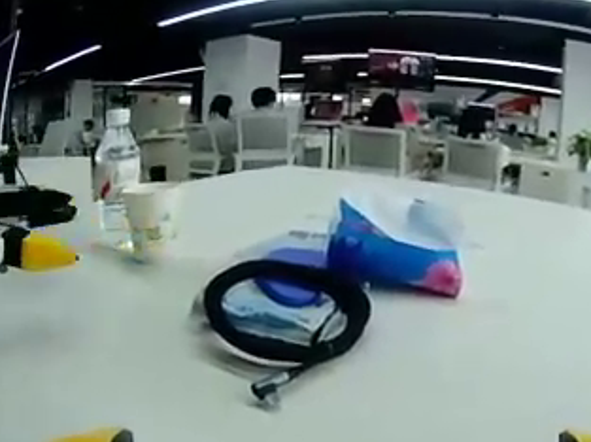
Suppose the image is cut down the middle and the two halves trade places. Would the blue-and-white tissue pack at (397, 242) then sit in the right-hand half?
No
From the camera's view, which way should the white paper cup not be slid if it is meant to get closer to the blue-and-white tissue pack sideways: left or right?
Left
For someone behind the camera facing the same way, is the white paper cup on their right-hand side?
No
